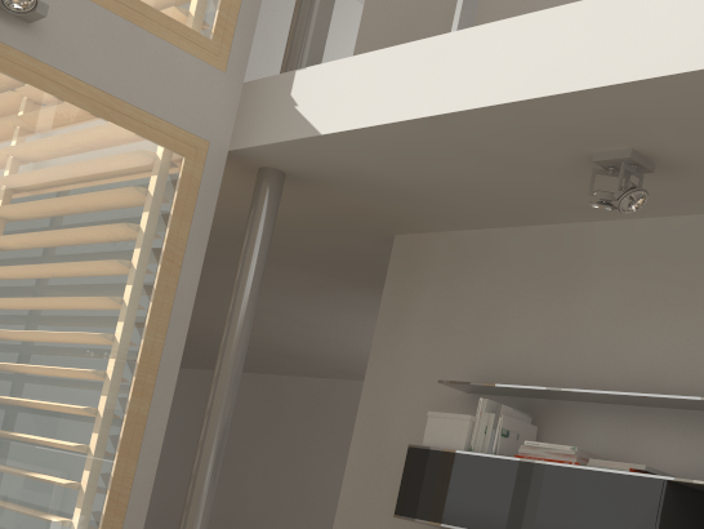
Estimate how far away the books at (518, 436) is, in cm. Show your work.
Edges: (511, 416), (511, 456)
Physical span ≈ 15.9 cm
Span in the image = 456 - 416 = 40 px
Focal length ≈ 1140 px
Distance from the camera = focal length · physical span / span in the image = 1140 · 15.9 / 40 = 453.1 cm
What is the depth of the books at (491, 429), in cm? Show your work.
Edges: (488, 398), (488, 453)
Physical span ≈ 22.3 cm
Span in the image = 453 - 398 = 55 px
Distance from the camera = focal length · physical span / span in the image = 1140 · 22.3 / 55 = 462.2 cm
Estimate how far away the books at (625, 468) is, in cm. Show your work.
Edges: (588, 464), (672, 475)
Physical span ≈ 30.7 cm
Span in the image = √((672 - 588)² + (475 - 464)²) = 85 px
Distance from the camera = focal length · physical span / span in the image = 1140 · 30.7 / 85 = 411.7 cm
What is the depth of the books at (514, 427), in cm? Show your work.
Edges: (516, 410), (502, 455)
Physical span ≈ 19.2 cm
Span in the image = √((516 - 502)² + (455 - 410)²) = 47 px
Distance from the camera = focal length · physical span / span in the image = 1140 · 19.2 / 47 = 465.7 cm
